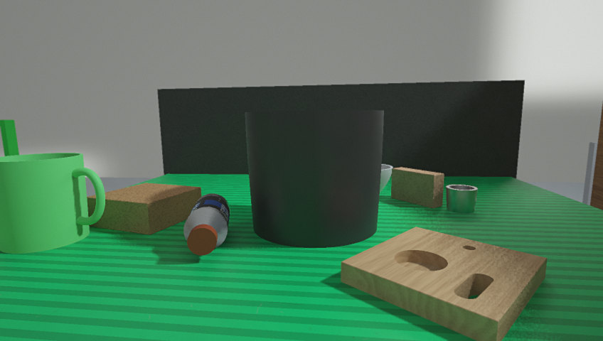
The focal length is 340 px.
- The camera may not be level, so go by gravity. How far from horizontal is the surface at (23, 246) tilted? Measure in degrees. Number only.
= 88
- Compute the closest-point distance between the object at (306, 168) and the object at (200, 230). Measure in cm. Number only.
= 3.0
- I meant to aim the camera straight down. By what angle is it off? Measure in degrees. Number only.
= 81
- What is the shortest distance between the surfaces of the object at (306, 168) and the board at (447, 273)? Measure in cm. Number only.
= 4.6
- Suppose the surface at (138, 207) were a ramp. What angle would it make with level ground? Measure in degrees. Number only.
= 90
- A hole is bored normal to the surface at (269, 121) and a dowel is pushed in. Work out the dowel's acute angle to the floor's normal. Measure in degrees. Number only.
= 89
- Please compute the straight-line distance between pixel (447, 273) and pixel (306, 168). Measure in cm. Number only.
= 17.5
